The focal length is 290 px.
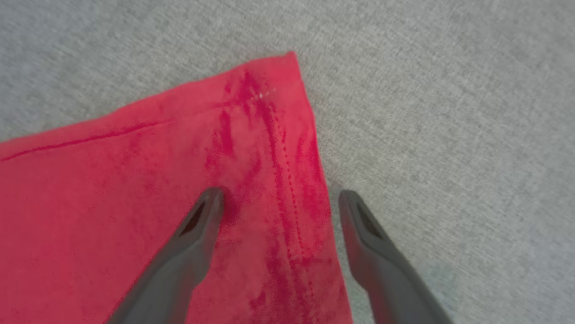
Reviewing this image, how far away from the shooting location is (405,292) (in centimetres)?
6.7

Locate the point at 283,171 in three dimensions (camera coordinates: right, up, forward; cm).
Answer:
(-0.2, -0.4, 10.8)

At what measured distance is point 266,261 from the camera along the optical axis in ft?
0.358

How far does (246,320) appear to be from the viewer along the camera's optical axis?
0.109m

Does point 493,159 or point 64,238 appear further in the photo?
point 493,159

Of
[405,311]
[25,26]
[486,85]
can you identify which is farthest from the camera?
[486,85]

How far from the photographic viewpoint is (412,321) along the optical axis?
61 mm

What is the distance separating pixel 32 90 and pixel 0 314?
85 mm

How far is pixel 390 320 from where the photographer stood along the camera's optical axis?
65 millimetres

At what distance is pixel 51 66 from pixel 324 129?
10.3 centimetres

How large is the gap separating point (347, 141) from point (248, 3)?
2.53 inches

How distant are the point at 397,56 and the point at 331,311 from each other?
10.3cm

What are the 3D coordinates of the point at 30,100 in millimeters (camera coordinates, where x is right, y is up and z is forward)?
(-93, 23, 99)

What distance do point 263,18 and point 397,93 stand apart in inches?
2.36

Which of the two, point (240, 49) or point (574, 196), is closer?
point (240, 49)

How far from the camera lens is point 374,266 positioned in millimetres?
76

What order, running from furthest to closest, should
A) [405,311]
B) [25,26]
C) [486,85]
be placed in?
1. [486,85]
2. [25,26]
3. [405,311]

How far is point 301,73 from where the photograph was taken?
11.4 cm

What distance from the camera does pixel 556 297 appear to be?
13.4 cm

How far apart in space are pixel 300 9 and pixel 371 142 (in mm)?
58

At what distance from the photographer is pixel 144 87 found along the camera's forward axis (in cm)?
10.5

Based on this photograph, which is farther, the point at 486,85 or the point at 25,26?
the point at 486,85

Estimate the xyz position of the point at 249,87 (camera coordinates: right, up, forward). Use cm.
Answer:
(-1.4, 2.7, 10.6)
